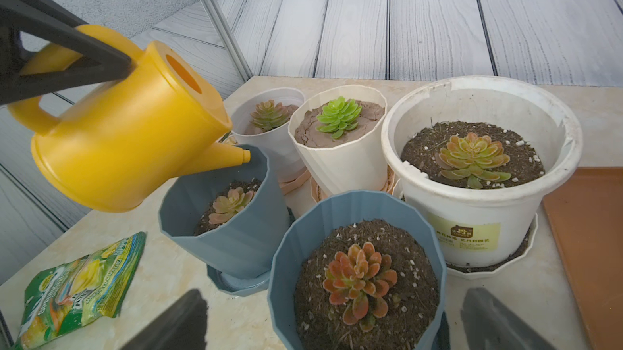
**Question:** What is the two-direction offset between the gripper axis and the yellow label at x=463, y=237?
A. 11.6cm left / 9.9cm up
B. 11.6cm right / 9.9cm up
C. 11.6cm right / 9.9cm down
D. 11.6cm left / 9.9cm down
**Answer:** C.

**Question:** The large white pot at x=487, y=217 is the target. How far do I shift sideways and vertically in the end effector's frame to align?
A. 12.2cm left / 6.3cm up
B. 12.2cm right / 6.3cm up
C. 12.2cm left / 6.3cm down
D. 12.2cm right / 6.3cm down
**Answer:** D.

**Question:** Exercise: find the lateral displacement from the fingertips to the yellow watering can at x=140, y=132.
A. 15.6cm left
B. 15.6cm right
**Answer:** A.

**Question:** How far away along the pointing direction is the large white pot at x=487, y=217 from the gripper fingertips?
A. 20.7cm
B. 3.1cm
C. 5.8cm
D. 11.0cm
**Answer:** D.

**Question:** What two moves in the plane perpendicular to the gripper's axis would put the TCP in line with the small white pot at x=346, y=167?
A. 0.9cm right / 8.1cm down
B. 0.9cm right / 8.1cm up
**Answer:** A.

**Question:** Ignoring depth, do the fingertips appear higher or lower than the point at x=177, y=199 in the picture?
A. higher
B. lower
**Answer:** B.

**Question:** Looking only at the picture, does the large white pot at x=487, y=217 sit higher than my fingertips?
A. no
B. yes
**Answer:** B.

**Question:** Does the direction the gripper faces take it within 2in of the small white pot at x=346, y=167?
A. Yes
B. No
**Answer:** B.

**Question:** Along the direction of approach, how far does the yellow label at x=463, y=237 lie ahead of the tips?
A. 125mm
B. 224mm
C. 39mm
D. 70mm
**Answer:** A.

